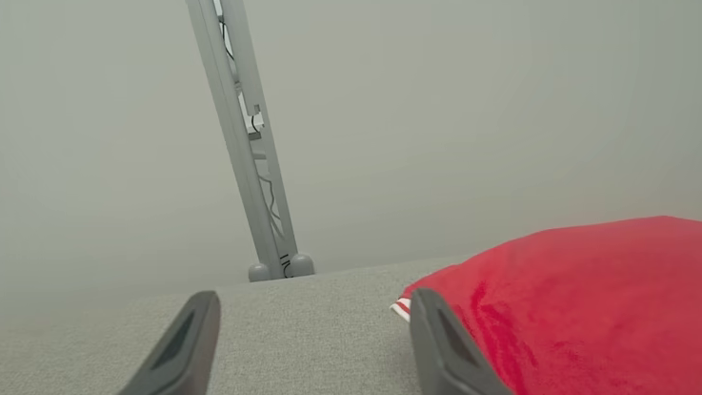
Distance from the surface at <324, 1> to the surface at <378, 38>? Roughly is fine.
9 cm.
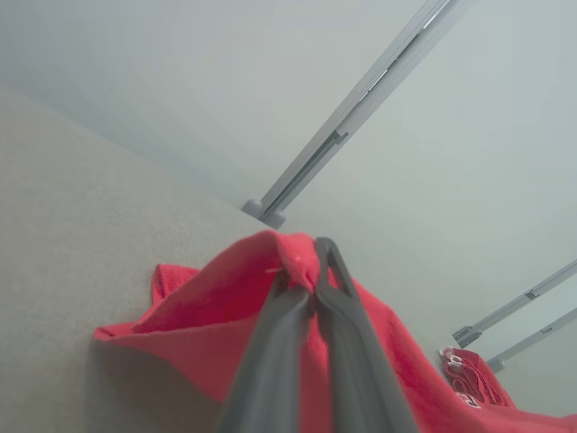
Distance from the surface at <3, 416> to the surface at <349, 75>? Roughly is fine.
69 cm.
